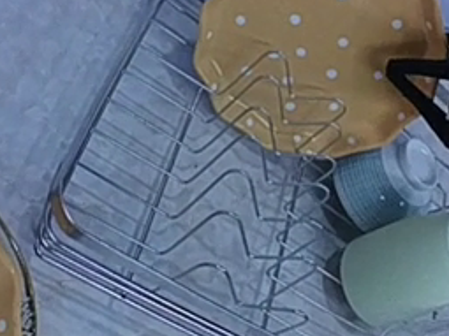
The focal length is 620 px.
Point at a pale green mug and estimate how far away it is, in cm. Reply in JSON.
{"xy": [416, 266], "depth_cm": 45.7}
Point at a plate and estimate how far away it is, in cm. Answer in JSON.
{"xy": [301, 30], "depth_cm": 46.6}
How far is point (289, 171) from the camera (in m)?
0.551
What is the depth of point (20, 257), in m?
0.357
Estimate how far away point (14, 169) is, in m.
0.387
